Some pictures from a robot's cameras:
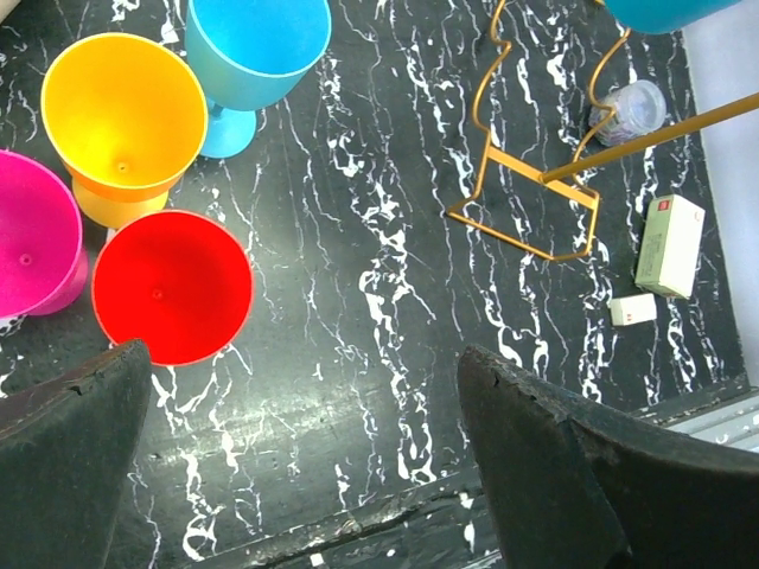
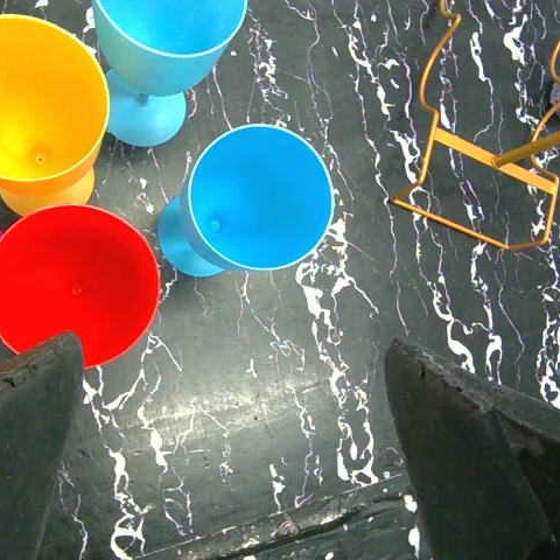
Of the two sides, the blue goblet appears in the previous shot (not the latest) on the left.
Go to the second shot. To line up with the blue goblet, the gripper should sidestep left.
